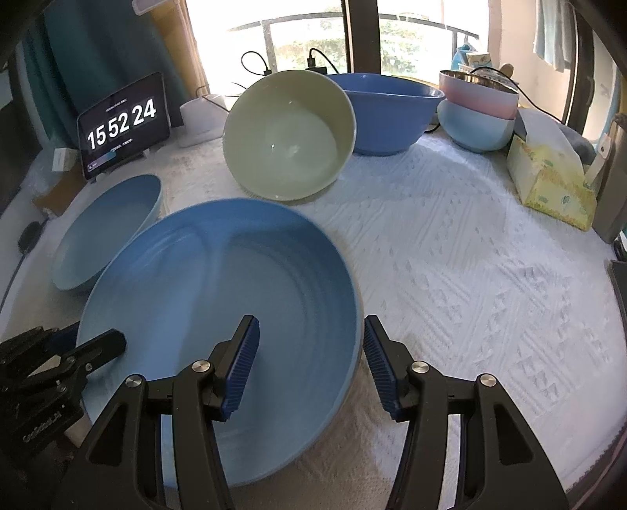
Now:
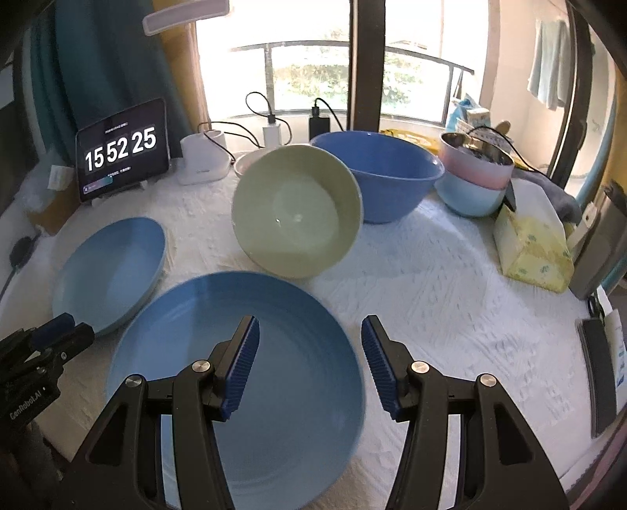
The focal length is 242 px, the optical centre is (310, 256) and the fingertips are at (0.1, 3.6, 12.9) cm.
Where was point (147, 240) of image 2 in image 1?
[145, 195]
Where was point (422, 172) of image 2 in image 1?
[421, 95]
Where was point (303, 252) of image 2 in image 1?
[299, 178]
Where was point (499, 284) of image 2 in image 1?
[520, 212]
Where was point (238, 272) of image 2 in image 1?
[231, 200]
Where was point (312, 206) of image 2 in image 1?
[308, 136]
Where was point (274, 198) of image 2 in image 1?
[268, 130]
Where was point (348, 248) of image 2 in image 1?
[344, 163]
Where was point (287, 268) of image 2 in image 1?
[284, 192]
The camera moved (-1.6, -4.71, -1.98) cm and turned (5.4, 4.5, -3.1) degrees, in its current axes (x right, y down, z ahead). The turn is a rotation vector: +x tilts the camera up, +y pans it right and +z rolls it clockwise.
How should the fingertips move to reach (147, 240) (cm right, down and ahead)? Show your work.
Same point in image 1: (145, 195)
Lens distortion: too large to triangulate
Depth: about 26.3 cm
Right of the camera: about -21.3 cm
Down from the camera: about -2.0 cm
From the fingertips = (right, down, depth) - fingertips = (-21.3, -2.0, 26.3) - (0.1, 3.6, 12.9) = (-21.4, -5.6, 13.4) cm
Between the fingers? no
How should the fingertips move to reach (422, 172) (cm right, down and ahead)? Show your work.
Same point in image 1: (421, 95)
Lens distortion: too large to triangulate
Depth: about 28.0 cm
Right of the camera: about 14.7 cm
Down from the camera: about -11.1 cm
From the fingertips = (right, down, depth) - fingertips = (14.7, -11.1, 28.0) - (0.1, 3.6, 12.9) = (14.6, -14.7, 15.1) cm
Between the fingers? no
